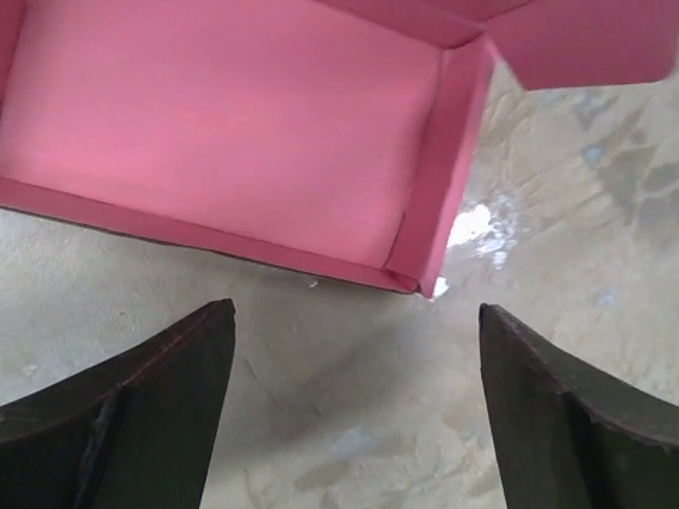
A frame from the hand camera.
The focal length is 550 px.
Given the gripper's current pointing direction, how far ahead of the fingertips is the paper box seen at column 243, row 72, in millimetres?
63
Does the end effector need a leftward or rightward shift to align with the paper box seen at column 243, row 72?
left
